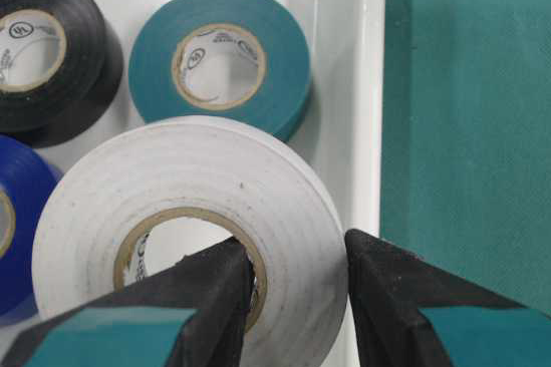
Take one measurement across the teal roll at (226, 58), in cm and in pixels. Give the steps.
Real size ≈ 7.1 cm
Edge pixels: (134, 46), (309, 70)
Apparent size = √((309 - 134)² + (70 - 46)²) = 177 px
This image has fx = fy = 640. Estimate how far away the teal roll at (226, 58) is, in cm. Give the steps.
Depth = focal length · real size / apparent size = 640 · 7.1 / 177 = 25.7 cm
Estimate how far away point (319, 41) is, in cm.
26.8
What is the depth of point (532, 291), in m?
0.241
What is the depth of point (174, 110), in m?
0.247
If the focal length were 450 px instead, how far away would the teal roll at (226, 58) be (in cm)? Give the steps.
Depth = focal length · real size / apparent size = 450 · 7.1 / 177 = 18.1 cm
